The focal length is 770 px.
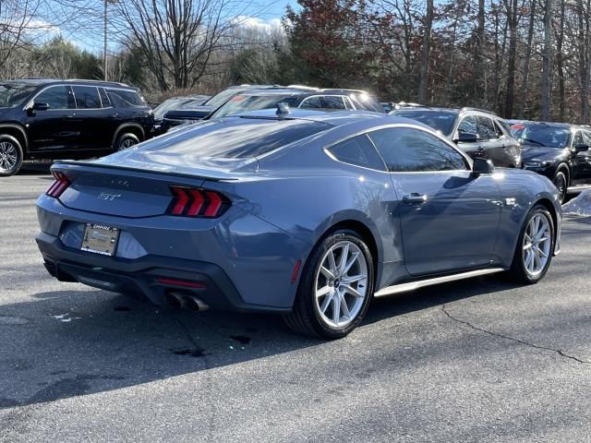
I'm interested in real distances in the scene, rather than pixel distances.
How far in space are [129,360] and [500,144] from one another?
1021 cm

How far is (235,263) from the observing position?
445 centimetres

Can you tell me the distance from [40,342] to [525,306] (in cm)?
378

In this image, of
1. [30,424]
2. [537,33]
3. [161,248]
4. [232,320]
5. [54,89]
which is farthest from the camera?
[537,33]

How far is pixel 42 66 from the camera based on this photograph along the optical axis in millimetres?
36625

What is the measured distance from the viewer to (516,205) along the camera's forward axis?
663cm

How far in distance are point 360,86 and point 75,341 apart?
3226 centimetres

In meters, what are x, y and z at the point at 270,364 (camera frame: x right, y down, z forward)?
(-0.15, 0.86, 4.61)

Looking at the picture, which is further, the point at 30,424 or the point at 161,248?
the point at 161,248

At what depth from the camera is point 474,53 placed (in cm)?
3266

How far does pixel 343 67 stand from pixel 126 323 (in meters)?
31.9

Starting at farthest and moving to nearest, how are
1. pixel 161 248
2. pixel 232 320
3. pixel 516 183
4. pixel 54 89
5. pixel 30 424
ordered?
pixel 54 89
pixel 516 183
pixel 232 320
pixel 161 248
pixel 30 424

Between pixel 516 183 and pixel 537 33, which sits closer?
pixel 516 183

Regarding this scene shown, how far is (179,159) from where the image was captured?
16.7 feet

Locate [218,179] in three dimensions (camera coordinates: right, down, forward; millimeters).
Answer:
(-452, -246, 4492)

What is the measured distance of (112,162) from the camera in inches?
198

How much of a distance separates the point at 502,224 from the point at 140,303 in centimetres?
305

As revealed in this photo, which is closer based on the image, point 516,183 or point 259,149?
point 259,149

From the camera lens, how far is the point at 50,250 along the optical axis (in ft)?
16.2

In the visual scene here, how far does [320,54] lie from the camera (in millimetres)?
35719

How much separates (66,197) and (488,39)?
99.7 ft

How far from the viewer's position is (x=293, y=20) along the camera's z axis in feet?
124

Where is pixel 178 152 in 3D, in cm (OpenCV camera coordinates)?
(-80, -47, 529)
